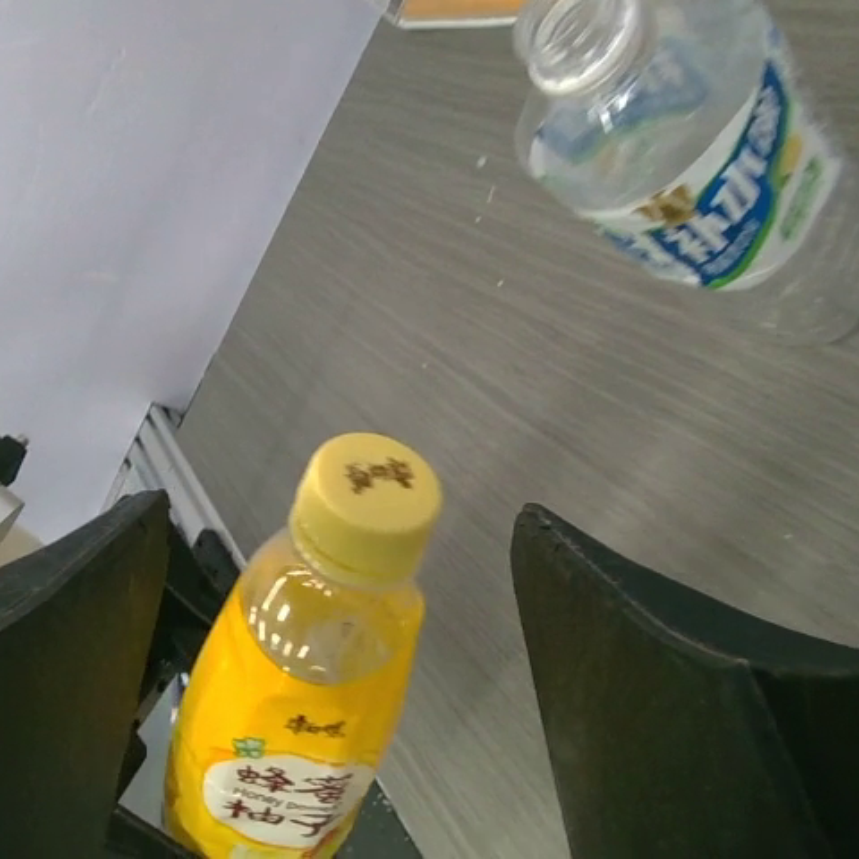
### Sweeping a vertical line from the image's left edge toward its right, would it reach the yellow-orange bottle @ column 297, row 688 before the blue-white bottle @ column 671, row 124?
yes

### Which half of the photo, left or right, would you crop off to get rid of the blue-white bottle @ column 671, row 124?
right

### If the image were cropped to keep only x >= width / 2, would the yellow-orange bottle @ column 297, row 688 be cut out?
yes

